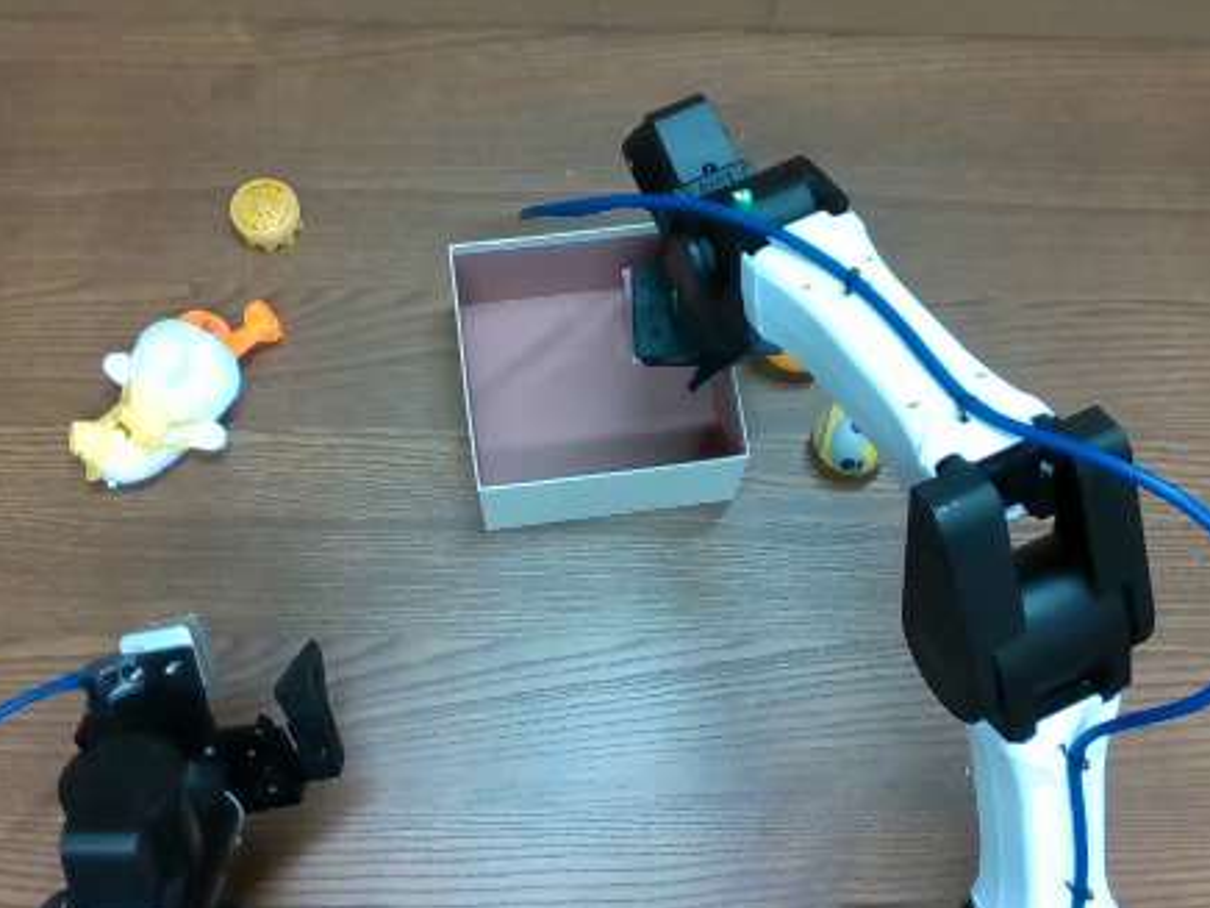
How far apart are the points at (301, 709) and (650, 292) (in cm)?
34.4
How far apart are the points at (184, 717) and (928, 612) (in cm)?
42.5
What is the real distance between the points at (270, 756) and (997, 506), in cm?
42.9
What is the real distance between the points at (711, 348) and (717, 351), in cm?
0.6
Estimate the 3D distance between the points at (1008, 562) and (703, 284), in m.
0.23
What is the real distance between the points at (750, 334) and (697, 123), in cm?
16.3
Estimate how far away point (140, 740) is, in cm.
62.1
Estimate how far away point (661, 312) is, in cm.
83.5
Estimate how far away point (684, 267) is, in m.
0.68
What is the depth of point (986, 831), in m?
0.66
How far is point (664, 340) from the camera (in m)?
0.83
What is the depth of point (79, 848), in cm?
57.4
